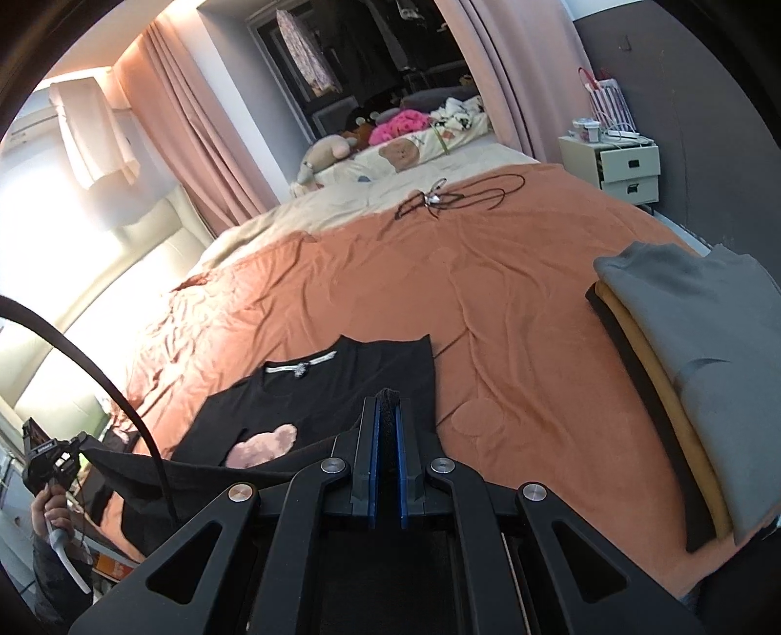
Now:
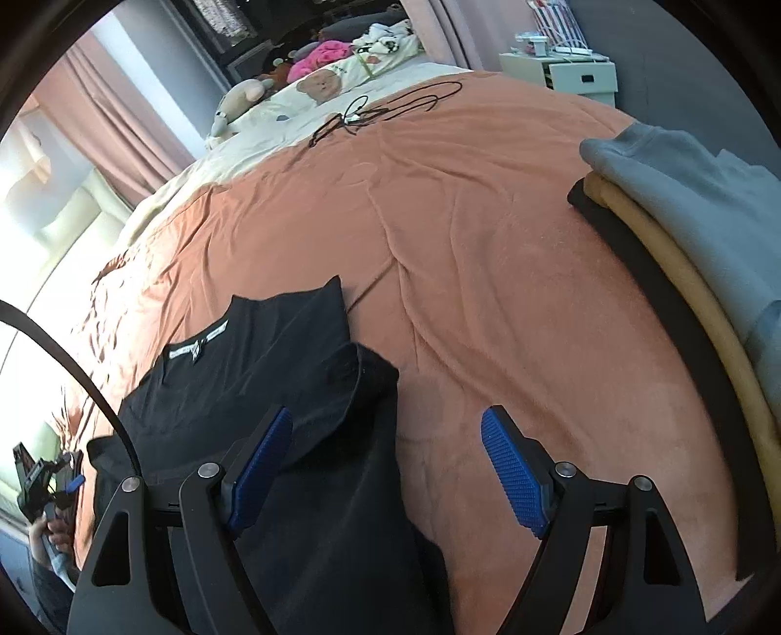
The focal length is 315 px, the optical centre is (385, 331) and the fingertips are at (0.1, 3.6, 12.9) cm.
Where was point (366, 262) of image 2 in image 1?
[447, 327]
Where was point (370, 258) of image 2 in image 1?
[450, 324]
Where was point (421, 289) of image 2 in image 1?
[484, 349]
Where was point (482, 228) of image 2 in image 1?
[526, 313]
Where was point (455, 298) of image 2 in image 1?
[504, 355]
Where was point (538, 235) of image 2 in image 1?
[560, 320]
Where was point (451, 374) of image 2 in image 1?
[500, 402]
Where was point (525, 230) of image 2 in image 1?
[553, 317]
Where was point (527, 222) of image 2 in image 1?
[556, 311]
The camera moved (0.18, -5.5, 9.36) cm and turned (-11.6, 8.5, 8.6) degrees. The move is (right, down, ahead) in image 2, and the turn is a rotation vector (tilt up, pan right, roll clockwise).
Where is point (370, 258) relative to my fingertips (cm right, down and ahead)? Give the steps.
Match in image 1: (450, 324)
Lens distortion: too large to triangulate
Depth by eye ≈ 35.6 cm
Right of the camera ≈ -1.8 cm
Down from the camera ≈ -8.5 cm
From the fingertips = (right, down, depth) - fingertips = (-1.8, -8.5, 35.6) - (0.1, 3.6, 12.9) = (-1.9, -12.1, 22.7) cm
If I closed now, would that point be between the fingertips? no
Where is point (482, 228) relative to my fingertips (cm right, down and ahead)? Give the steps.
Match in image 1: (526, 313)
Lens distortion: too large to triangulate
Depth by eye ≈ 30.7 cm
Right of the camera ≈ 10.1 cm
Down from the camera ≈ -10.9 cm
From the fingertips = (right, down, depth) - fingertips = (10.1, -10.9, 30.7) - (0.1, 3.6, 12.9) = (10.0, -14.5, 17.8) cm
If I closed now, would that point be between the fingertips? no
